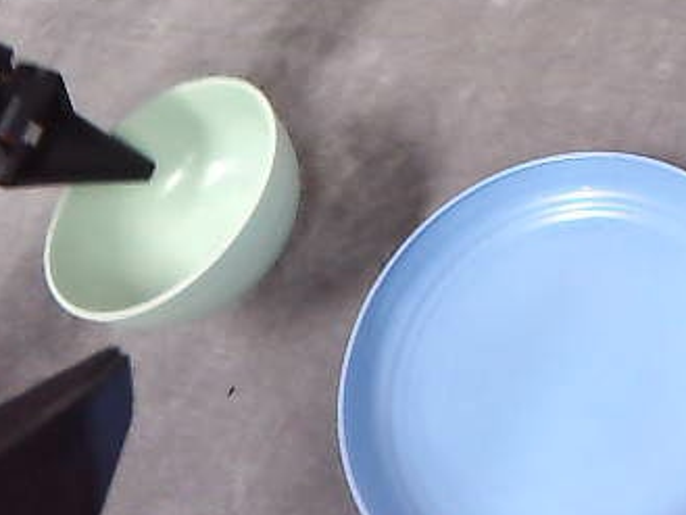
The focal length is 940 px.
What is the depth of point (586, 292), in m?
0.43
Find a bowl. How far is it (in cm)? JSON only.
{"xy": [169, 247], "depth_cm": 51.1}
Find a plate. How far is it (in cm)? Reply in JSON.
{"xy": [568, 386], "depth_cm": 40.2}
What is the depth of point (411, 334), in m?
0.44
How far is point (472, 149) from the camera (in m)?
0.51
